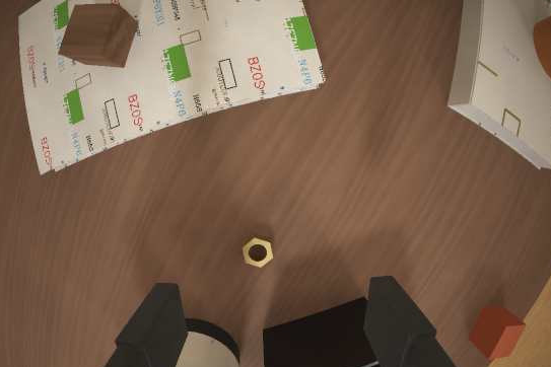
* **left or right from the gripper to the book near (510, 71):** right
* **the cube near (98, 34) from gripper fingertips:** 144mm
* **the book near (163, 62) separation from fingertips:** 130mm
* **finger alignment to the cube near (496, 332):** 184mm right and 68mm down
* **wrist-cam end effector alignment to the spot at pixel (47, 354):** 207mm left and 105mm down
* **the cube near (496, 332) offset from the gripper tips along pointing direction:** 46mm
